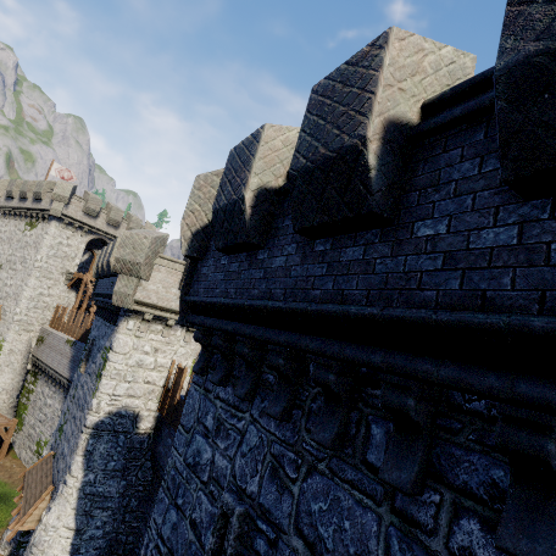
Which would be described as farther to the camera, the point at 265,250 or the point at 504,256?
the point at 265,250

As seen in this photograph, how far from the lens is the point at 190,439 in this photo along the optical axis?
7.06m

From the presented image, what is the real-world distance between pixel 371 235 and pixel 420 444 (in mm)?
1852

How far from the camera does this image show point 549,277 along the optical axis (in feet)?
7.08

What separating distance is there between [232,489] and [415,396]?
11.5 ft

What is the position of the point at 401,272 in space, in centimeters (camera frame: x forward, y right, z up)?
(319, 104, 5)

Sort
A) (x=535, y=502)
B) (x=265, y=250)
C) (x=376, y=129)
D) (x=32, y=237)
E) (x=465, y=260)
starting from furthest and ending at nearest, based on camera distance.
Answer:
(x=32, y=237)
(x=265, y=250)
(x=376, y=129)
(x=465, y=260)
(x=535, y=502)

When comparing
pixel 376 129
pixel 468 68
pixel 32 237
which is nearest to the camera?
pixel 376 129

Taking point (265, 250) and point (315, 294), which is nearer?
point (315, 294)

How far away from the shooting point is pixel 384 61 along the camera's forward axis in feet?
11.3

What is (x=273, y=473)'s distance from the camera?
185 inches

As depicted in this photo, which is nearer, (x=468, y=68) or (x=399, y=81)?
(x=399, y=81)

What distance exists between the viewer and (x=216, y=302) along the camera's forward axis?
6501mm

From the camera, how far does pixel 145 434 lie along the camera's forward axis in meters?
17.4

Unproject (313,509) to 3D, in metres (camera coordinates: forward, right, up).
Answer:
(3.94, 0.38, -2.32)

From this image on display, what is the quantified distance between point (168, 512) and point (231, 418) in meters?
2.39

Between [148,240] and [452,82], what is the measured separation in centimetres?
1456

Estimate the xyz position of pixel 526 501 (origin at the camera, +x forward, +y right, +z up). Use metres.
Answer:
(2.25, 1.49, -1.34)

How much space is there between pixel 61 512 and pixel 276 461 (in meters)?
15.4

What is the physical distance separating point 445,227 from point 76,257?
4227 centimetres

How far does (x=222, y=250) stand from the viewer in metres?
6.58

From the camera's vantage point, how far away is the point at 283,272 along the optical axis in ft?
16.3

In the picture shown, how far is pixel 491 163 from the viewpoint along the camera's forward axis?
273 cm
